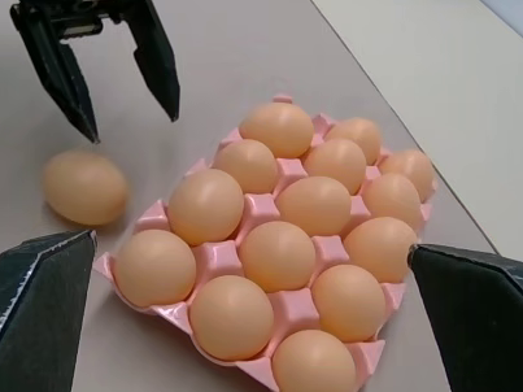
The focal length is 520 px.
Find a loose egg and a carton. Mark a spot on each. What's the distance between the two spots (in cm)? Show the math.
Loose egg: pixel (86, 187), depth ≈ 27.5 cm
Carton: pixel (247, 205), depth ≈ 28.9 cm
Offset across the image ≈ 8.7 cm
Depth offset = 28.9 - 27.5 = 1.4 cm
Distance = sqrt(offset across the image^2 + depth offset^2) = sqrt(8.7^2 + 1.4^2) = 8.8 cm
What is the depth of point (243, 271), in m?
0.261
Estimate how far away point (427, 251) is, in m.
0.097
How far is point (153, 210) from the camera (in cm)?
26.9
